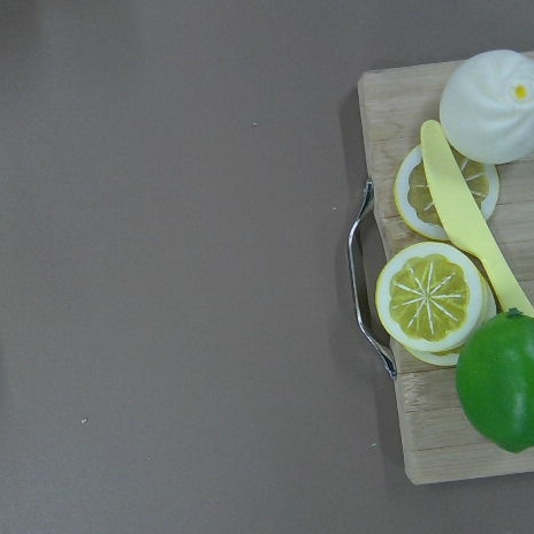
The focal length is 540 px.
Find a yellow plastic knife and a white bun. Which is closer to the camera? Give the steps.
Yellow plastic knife: pixel (470, 218), depth ≈ 29.3 cm
White bun: pixel (497, 104), depth ≈ 26.6 cm
Depths: 26.6 < 29.3
Closer: white bun
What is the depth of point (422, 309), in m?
0.285
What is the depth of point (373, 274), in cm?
31.7
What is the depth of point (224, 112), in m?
0.320
